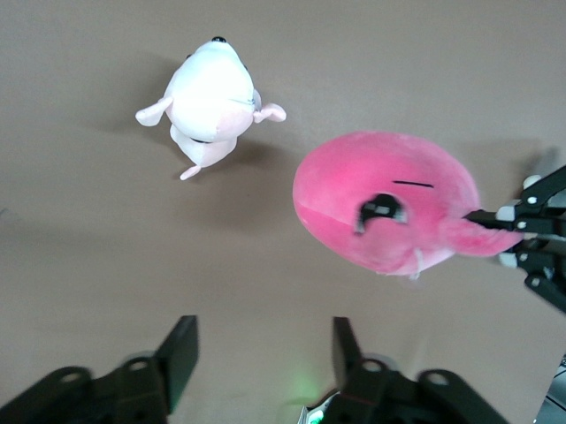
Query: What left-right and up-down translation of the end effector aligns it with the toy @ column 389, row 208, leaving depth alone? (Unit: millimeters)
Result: right 110, then up 55
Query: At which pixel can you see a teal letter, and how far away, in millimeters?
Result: Teal letter not found
